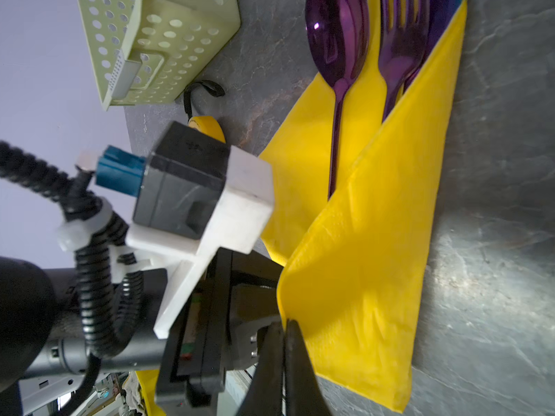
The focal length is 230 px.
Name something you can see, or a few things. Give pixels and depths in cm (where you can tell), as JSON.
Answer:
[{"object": "purple spoon", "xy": [337, 35], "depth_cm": 12.7}, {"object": "round yellow tape measure", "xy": [207, 126]}]

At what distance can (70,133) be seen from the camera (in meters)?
0.528

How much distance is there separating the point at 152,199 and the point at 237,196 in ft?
0.092

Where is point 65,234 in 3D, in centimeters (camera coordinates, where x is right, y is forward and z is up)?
(-6.8, 7.6, -0.8)

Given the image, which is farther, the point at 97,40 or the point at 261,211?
the point at 97,40

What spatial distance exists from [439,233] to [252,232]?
100 millimetres

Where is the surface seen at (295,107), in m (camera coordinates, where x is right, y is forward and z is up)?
(0.014, 0.173, 0.071)

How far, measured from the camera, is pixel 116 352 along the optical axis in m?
0.103

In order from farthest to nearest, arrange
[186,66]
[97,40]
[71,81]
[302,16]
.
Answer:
1. [71,81]
2. [97,40]
3. [186,66]
4. [302,16]

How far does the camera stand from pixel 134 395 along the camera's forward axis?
2.352ft

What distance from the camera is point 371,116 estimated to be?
0.435 feet

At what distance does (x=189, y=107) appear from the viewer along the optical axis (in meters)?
0.292

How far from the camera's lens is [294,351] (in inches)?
2.96

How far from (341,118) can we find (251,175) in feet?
0.282

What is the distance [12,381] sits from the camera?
10.5 cm

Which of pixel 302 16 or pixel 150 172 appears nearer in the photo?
pixel 150 172

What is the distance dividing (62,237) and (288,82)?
15.9cm

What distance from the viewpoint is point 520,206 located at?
0.319 ft
